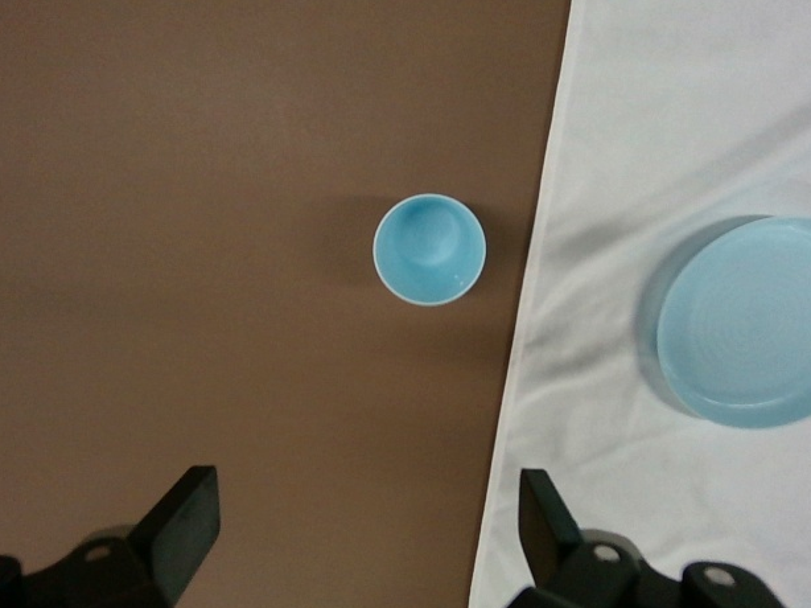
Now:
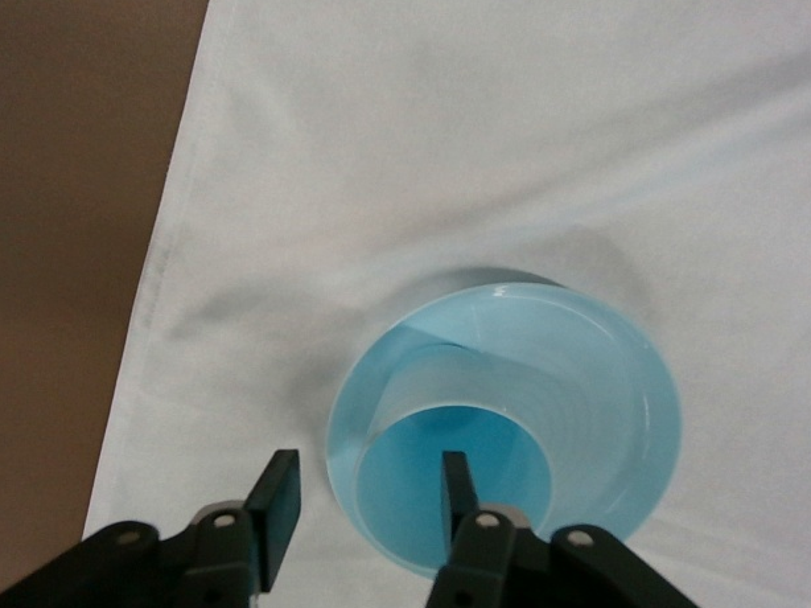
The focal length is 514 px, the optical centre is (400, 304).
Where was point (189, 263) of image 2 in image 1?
[550, 260]
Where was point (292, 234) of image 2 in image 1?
[608, 228]
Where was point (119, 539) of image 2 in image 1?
on the gripper
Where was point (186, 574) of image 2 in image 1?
on the gripper
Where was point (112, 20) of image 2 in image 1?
[499, 137]
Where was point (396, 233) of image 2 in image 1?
[669, 211]
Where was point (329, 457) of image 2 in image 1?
[646, 363]
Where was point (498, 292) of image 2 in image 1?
[739, 230]
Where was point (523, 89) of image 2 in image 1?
[731, 111]
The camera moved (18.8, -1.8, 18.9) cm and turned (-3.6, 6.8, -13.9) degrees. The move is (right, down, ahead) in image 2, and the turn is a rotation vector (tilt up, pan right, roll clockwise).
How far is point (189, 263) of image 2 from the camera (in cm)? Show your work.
In image 1: (550, 260)
Lens distortion: small
Without the rotation = (550, 260) rotated by (3.6, -6.8, 13.9) degrees = (497, 259)
Shift in x = 497 − 189 = 308 px
Pixels from centre = 497 − 400 = 97 px
Depth = (focal length × move right − pixels from centre × move ahead) / shift = (514 × 18.8 − 97 × 18.9) / 308 = (9663.2 − 1833.3) / 308 = 7829.9 / 308 = 25.4 cm
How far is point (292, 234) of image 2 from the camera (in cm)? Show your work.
In image 1: (608, 228)
Lens distortion: small
Without the rotation = (608, 228) rotated by (3.6, -6.8, 13.9) degrees = (557, 242)
Shift in x = 557 − 292 = 265 px
Pixels from centre = 557 − 400 = 157 px
Depth = (focal length × move right − pixels from centre × move ahead) / shift = (514 × 18.8 − 157 × 18.9) / 265 = (9663.2 − 2967.3) / 265 = 6695.9 / 265 = 25.3 cm
